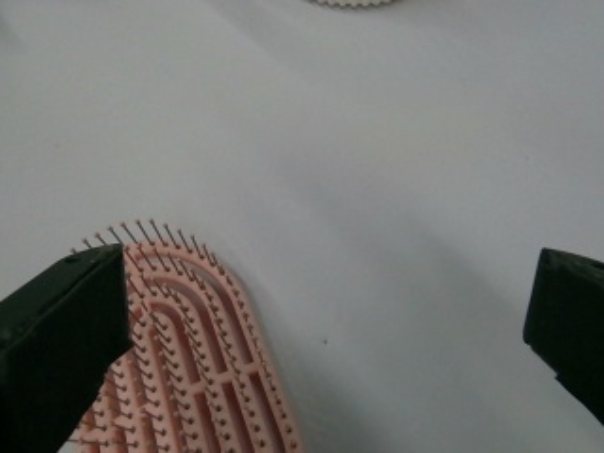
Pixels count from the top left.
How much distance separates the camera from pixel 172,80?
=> Roughly 22.9 cm.
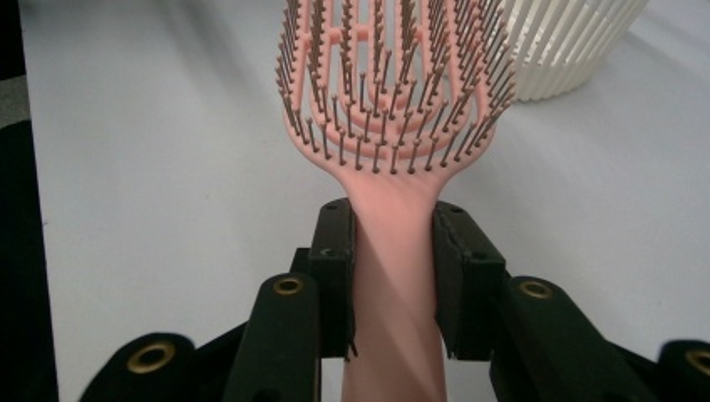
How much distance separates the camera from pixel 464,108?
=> Roughly 9.4 cm.
